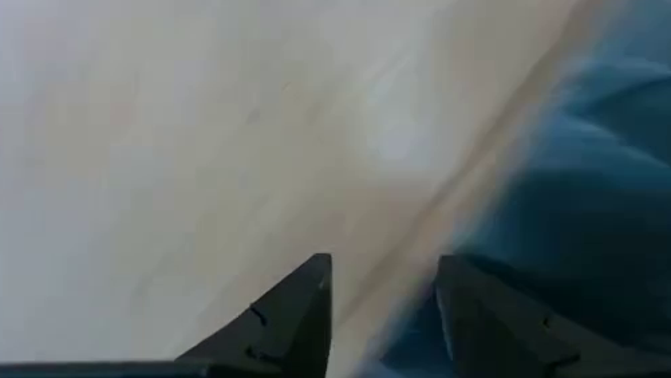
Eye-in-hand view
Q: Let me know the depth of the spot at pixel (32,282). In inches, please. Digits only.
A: 4.6
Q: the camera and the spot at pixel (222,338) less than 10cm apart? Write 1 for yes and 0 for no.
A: 1
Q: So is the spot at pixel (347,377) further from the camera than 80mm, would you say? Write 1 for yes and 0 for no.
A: 1
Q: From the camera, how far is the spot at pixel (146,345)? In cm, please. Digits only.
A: 12.3
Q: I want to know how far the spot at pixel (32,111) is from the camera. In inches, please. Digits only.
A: 4.3
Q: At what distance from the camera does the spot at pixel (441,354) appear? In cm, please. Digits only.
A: 12.5
